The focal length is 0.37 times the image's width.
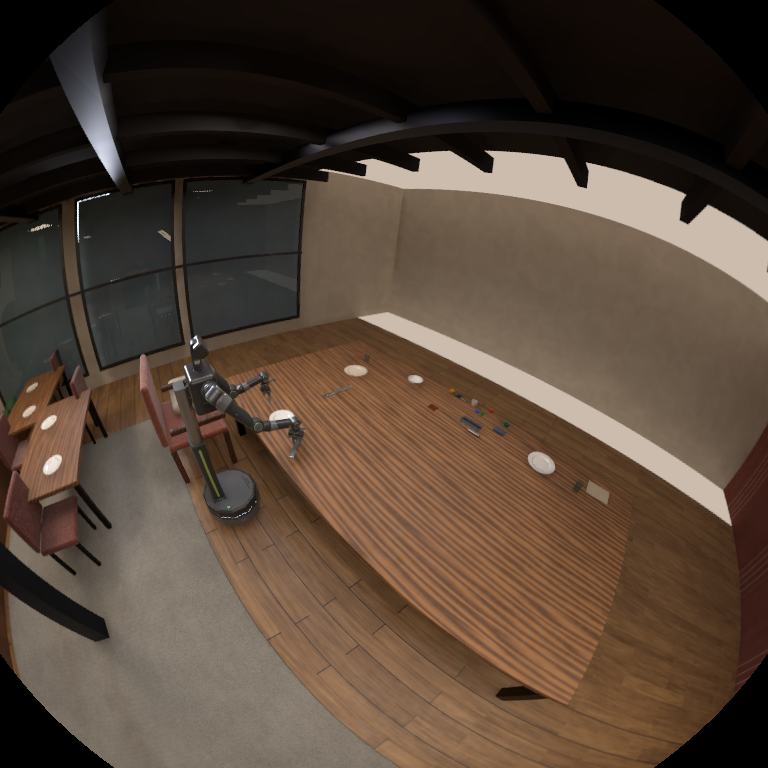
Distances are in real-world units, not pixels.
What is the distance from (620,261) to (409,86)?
462.2 centimetres

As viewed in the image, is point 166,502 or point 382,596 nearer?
point 382,596

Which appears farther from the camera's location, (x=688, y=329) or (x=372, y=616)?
(x=688, y=329)

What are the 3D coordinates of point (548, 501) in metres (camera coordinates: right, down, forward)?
(1.270, 0.907, 1.798)

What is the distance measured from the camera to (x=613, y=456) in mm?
3381

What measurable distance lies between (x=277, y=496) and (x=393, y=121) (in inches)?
134.47

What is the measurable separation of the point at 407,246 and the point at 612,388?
233.43 inches

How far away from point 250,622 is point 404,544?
1.346 meters

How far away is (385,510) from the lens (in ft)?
5.529

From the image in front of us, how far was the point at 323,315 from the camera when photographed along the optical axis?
6539 millimetres

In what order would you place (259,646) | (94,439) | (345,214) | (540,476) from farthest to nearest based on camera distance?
1. (345,214)
2. (94,439)
3. (540,476)
4. (259,646)

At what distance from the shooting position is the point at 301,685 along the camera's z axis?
1033 mm

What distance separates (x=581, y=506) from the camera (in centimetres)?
173.8

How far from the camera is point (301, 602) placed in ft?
5.312

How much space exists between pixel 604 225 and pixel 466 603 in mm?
5847

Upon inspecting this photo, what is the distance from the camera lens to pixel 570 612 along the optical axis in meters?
1.016

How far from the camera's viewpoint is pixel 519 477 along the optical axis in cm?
201.7

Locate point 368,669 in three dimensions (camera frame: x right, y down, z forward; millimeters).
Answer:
(-106, 1946, 1221)

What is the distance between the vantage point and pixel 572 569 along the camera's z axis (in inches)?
50.21

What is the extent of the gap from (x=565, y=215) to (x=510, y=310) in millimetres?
2373

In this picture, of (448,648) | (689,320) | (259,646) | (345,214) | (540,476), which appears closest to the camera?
(259,646)

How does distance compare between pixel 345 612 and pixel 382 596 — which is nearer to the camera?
pixel 345 612

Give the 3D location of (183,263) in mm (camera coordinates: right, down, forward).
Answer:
(-3328, -2000, 3572)
